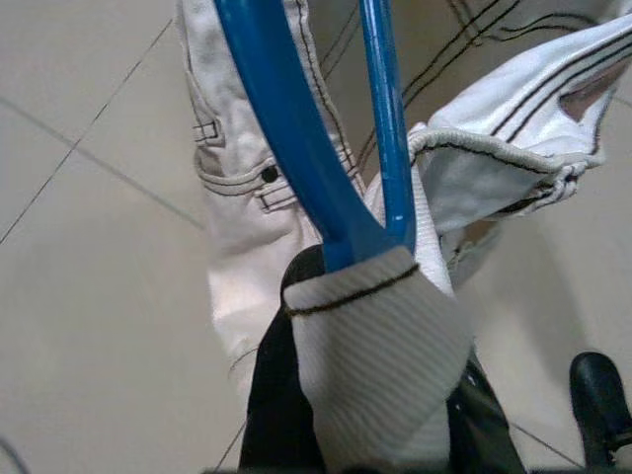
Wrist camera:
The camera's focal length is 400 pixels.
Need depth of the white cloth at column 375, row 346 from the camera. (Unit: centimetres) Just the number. 6
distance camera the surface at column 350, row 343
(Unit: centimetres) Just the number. 6
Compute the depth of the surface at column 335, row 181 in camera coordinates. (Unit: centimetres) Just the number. 6
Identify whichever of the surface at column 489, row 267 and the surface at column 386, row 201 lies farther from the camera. surface at column 489, row 267
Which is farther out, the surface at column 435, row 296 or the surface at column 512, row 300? surface at column 512, row 300
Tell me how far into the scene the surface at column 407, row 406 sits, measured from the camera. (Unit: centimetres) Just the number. 6
